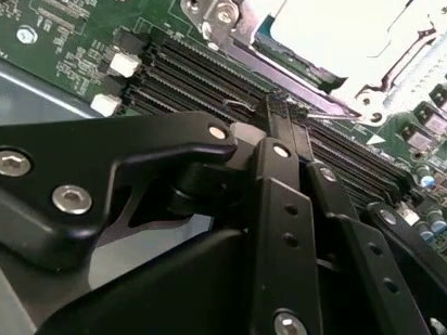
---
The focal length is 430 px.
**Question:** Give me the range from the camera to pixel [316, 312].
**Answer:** ~69 millimeters.

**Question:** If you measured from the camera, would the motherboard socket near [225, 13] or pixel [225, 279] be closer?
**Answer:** Pixel [225, 279].

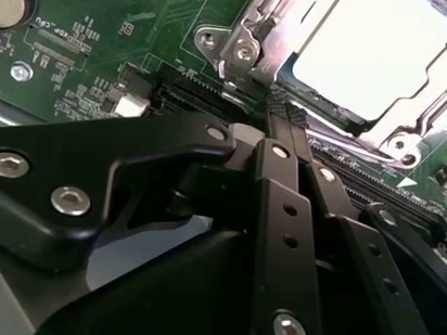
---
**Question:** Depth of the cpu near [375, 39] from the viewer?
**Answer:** ~137 millimeters.

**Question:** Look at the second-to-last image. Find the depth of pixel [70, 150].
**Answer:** ~84 millimeters.

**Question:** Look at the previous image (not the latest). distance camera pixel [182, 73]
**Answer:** ~180 millimeters.

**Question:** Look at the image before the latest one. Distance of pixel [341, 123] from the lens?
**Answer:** ~194 millimeters.

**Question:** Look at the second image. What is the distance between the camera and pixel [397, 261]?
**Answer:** ~103 millimeters.

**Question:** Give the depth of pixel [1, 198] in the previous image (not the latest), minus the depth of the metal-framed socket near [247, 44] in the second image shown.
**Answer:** -74 millimeters.

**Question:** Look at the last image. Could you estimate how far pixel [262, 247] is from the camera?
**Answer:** ~77 millimeters.

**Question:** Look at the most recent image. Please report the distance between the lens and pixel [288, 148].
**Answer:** ~124 millimeters.

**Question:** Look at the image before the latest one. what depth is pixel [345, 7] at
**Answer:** ~156 millimeters.

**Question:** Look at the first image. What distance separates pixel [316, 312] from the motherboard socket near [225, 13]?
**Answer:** ~126 millimeters.

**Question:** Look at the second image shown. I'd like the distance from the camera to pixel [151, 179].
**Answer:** ~100 millimeters.

